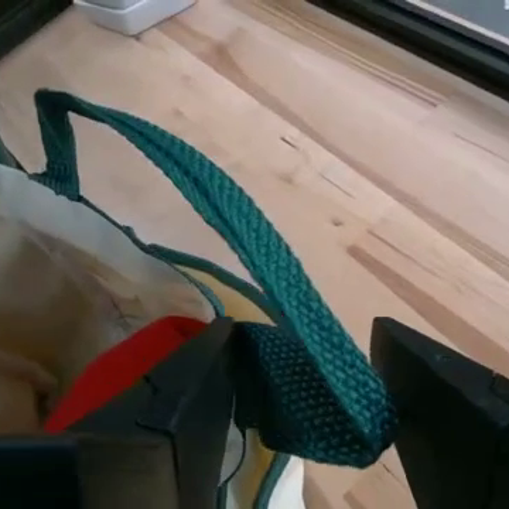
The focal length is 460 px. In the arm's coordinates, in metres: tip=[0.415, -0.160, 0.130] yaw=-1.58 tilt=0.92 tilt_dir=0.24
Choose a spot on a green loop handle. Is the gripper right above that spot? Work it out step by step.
Green loop handle: at (217, 198)
Where the gripper would land: (311, 331)
Error right in the image ~ -0.014 m
Error up in the image ~ 0.022 m
Image right, in the arm's axes = (cos(yaw), sin(yaw)) = (cos(-1.58), sin(-1.58)) = (-0.009, -1.000)
Image up, in the arm's axes = (-sin(yaw), cos(yaw)) = (1.000, -0.009)
Move = error right * image right + error up * image up = -0.014 * (-0.009, -1.000) + 0.022 * (1.000, -0.009) = (0.022, 0.014) m
Target = tip + move = (0.415, -0.160) + (0.022, 0.014) = (0.437, -0.146) m
Distance to move = sqrt(0.022**2 + 0.014**2) = 0.026 m
Lined up (within 0.02 m)? 0.026 >= 0.02, so no
